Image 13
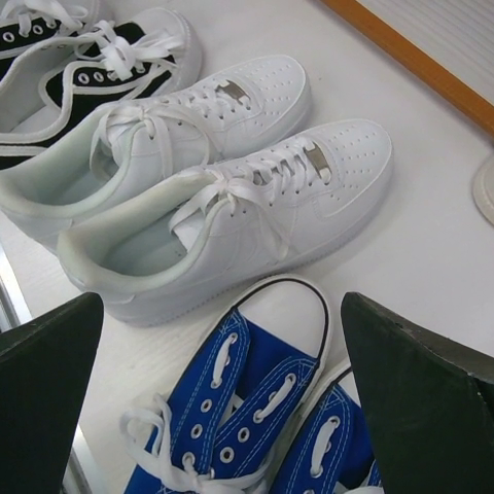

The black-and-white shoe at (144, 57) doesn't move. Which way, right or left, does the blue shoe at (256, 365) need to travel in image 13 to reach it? left
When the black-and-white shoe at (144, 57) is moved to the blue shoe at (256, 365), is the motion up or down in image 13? down
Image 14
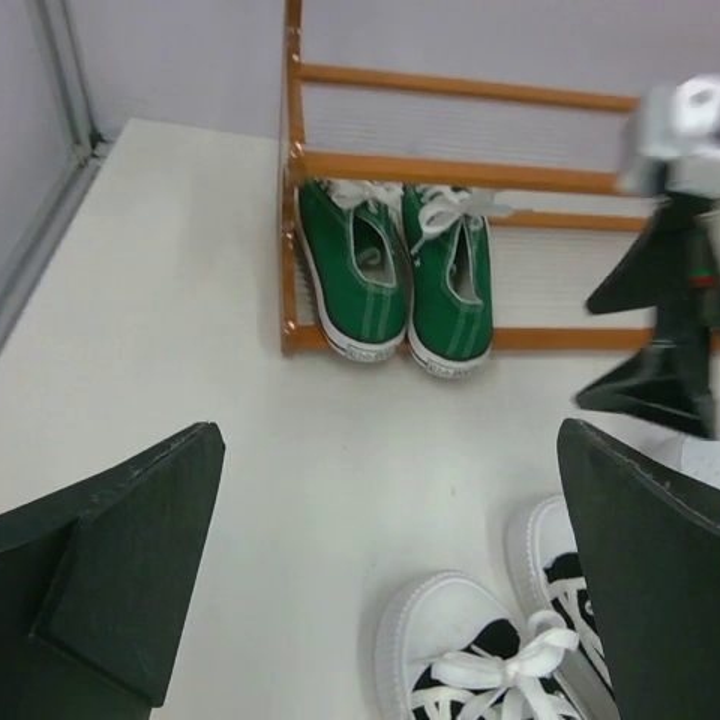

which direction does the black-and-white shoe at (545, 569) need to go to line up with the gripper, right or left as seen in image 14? left
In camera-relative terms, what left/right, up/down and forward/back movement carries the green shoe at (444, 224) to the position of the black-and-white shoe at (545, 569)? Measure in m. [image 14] 0.055 m to the right, 0.239 m down, 0.090 m back
